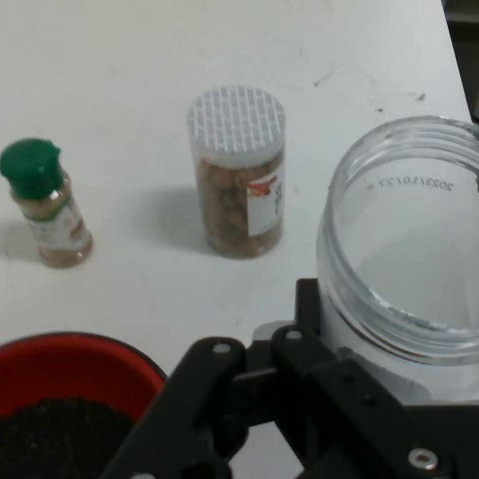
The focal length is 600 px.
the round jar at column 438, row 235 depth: 19.0 cm
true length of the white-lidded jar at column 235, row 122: 12.8 cm
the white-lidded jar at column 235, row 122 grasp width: 5.9 cm
